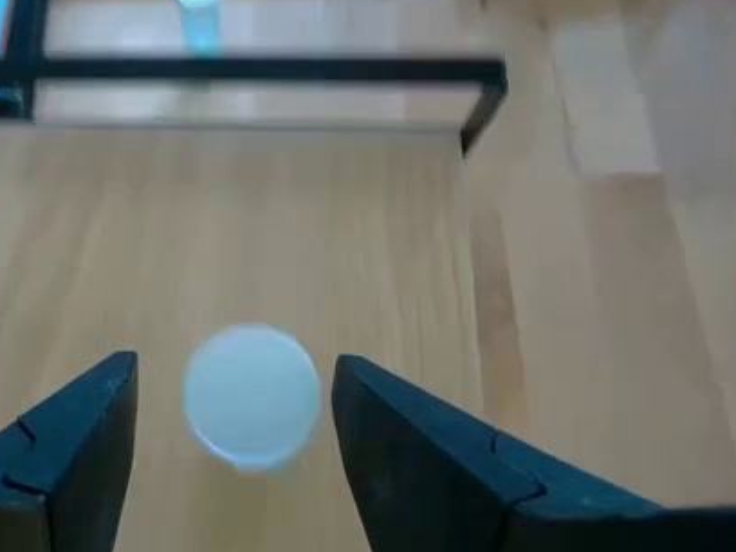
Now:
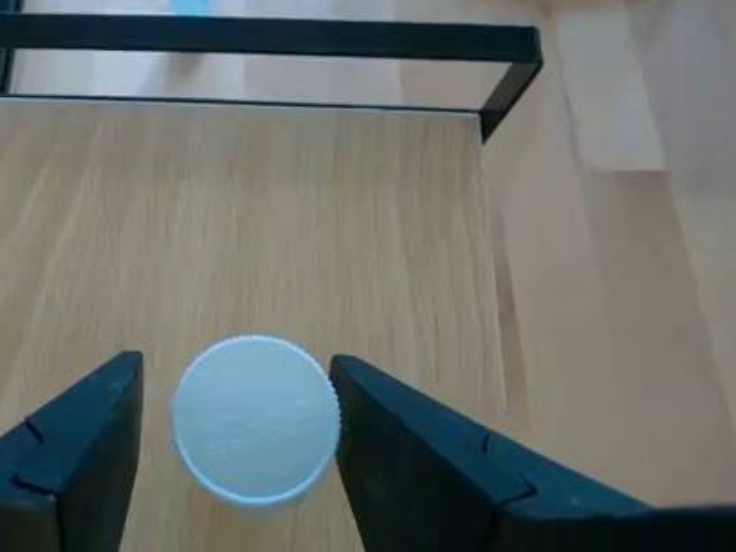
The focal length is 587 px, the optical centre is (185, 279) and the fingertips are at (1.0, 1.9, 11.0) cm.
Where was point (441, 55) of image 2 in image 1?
[420, 82]
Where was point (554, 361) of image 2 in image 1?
[551, 360]
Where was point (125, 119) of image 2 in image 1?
[142, 143]
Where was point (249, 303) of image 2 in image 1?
[251, 303]
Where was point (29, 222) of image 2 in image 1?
[58, 235]
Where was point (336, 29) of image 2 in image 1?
[325, 64]
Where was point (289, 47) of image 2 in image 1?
[285, 75]
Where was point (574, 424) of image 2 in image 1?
[570, 420]
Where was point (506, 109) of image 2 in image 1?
[478, 130]
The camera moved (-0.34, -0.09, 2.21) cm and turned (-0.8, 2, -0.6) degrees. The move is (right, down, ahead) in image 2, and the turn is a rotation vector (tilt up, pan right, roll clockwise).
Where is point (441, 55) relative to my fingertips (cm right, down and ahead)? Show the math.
Match in image 1: (420, 82)
Lens distortion: small
With the camera's turn undone = (420, 82) rotated by (0.8, -2, 0.6) degrees = (400, 78)
Disparity in x = 400 − 441 = -41 px
Pixels from centre = 400 − 185 = 215 px
Depth = (focal length × move right − pixels from centre × move ahead) ÷ disparity = (587 × (-0.34) − 215 × 2.21) ÷ (-41) = (-199.58 − 475.15) ÷ (-41) = -674.73 ÷ (-41) = 16.5 cm
Right of the camera = (x − centre x) × depth ÷ focal length = (441 − 185) × 16.5 ÷ 587 = 7.2 cm
Down from the camera = (y − centre y) × depth ÷ focal length = (55 − 279) × 16.5 ÷ 587 = -6.3 cm
From the fingertips = (right, down, depth) − fingertips = (7.2, -6.3, 16.5) − (1.0, 1.9, 11.0) = (6.2, -8.2, 5.5) cm
If I closed now, would that point be between the fingertips? no
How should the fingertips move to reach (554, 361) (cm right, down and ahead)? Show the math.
Match in image 1: (551, 360)
Lens distortion: small
With the camera's turn undone = (551, 360) rotated by (0.8, -2, 0.6) degrees = (522, 354)
Disparity in x = 522 − 554 = -32 px
Pixels from centre = 522 − 185 = 337 px
Depth = (focal length × move right − pixels from centre × move ahead) ÷ disparity = (587 × (-0.34) − 337 × 2.21) ÷ (-32) = (-199.58 − 744.77) ÷ (-32) = -944.35 ÷ (-32) = 29.5 cm
Right of the camera ≈ 18.8 cm
Down from the camera ≈ 4.2 cm
From the fingertips = (right, down, depth) − fingertips = (18.8, 4.2, 29.5) − (1.0, 1.9, 11.0) = (17.8, 2.3, 18.5) cm
If I closed now, would that point be between the fingertips? no
